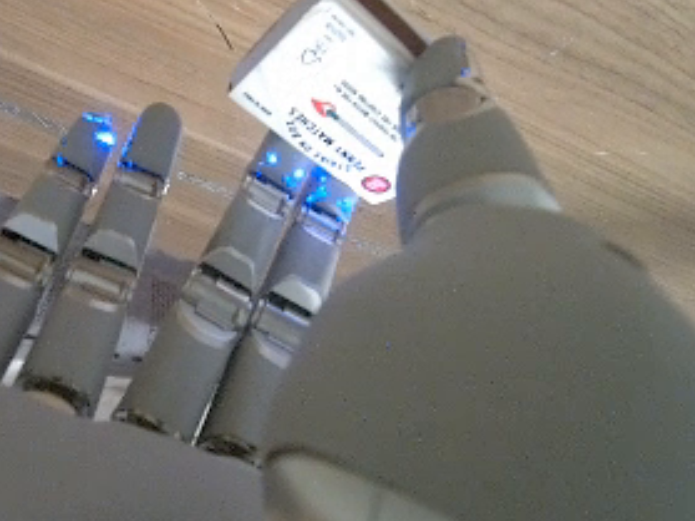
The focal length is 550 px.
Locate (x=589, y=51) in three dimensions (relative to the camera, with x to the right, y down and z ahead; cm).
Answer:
(9.9, -8.4, 28.9)

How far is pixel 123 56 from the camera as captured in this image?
12.44 inches

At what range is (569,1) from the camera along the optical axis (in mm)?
262

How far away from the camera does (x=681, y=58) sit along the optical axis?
28.9 cm

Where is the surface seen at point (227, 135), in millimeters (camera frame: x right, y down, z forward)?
(-87, -83, 395)

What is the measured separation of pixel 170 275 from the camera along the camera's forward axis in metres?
0.706

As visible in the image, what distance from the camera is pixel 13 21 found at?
295 millimetres

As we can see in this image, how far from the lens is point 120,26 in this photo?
29.2cm

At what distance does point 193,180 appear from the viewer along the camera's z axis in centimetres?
47.5

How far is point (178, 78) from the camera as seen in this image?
1.094ft

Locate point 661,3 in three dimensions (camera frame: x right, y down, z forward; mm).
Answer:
(113, -90, 261)

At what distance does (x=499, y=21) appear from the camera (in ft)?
0.900
